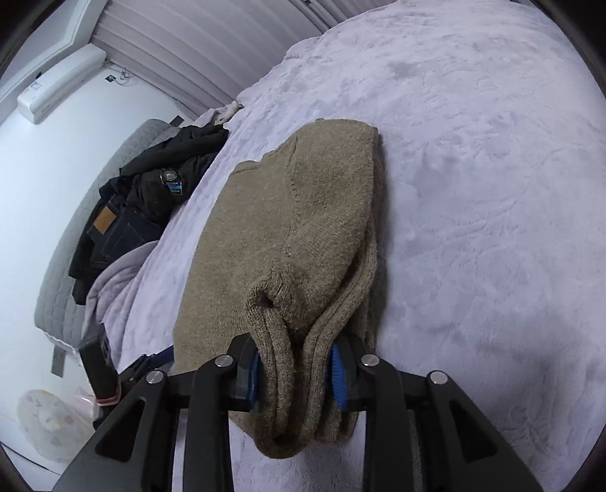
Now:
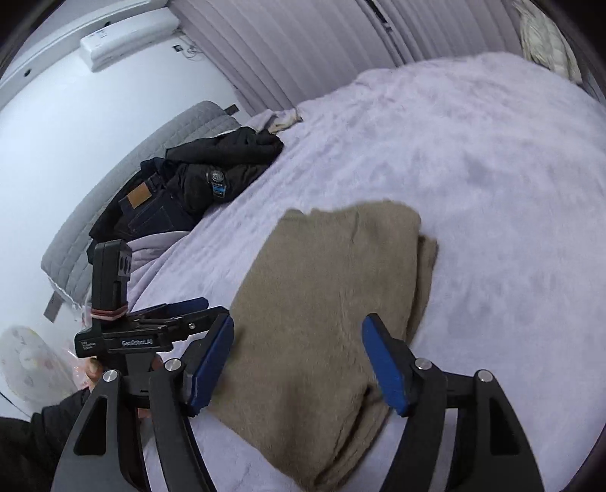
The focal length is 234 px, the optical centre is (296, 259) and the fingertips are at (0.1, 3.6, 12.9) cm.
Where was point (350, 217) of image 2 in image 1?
[291, 144]
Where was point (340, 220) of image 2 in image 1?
[284, 151]
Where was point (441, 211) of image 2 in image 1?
[375, 108]
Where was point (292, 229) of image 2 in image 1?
[242, 179]
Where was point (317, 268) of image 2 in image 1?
[266, 206]
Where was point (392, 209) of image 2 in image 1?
[328, 124]
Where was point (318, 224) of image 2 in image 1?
[266, 165]
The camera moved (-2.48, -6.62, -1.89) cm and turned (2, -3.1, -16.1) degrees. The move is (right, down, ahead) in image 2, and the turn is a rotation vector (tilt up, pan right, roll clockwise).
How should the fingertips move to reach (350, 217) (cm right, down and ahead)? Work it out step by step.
In image 1: (291, 144)
Lens distortion: too large to triangulate
Depth: about 25.0 cm
Right of the camera: about 6.0 cm
Down from the camera: about -4.5 cm
From the fingertips = (right, down, depth) - fingertips = (6.0, -4.5, 25.0) - (0.1, 3.6, 12.9) = (5.9, -8.1, 12.1) cm
Between the fingers? no
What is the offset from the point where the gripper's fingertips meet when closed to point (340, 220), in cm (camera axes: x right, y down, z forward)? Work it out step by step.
In image 1: (284, 151)
Lens distortion: too large to triangulate
Depth: about 26.4 cm
Right of the camera: about 5.1 cm
Down from the camera: about -4.5 cm
From the fingertips = (right, down, depth) - fingertips = (5.1, -4.5, 26.4) - (0.1, 3.6, 12.9) = (5.0, -8.1, 13.5) cm
Between the fingers? no
